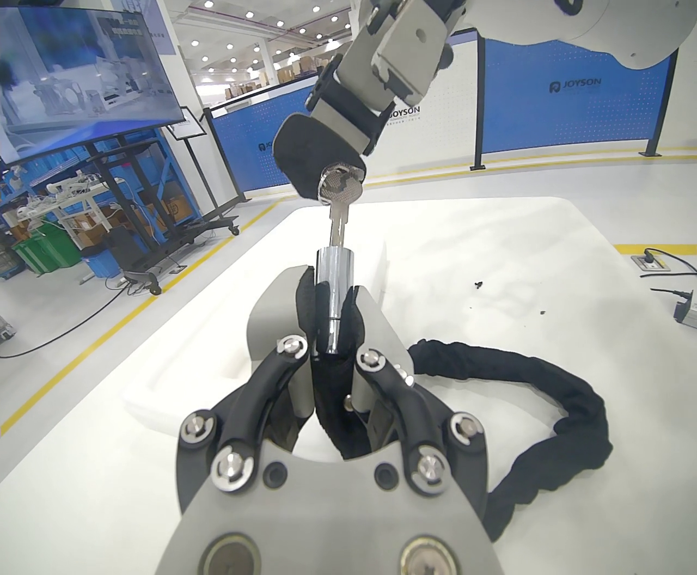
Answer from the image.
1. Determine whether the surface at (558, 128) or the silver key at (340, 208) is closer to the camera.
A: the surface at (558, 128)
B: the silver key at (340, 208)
B
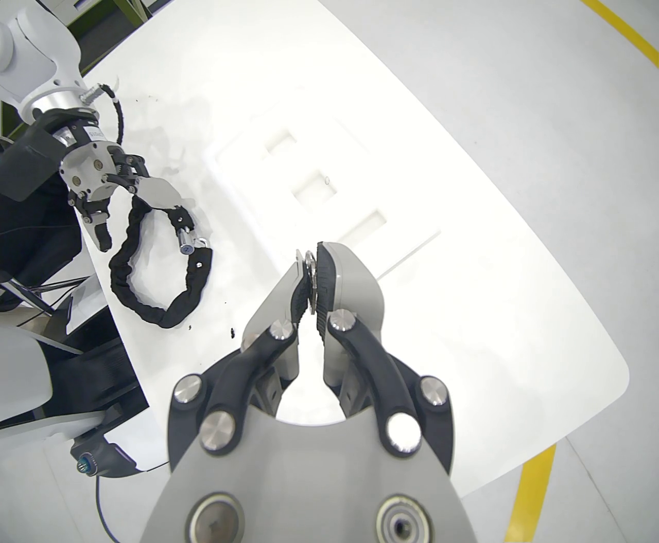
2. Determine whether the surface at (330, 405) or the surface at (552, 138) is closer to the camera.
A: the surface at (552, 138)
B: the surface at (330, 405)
B
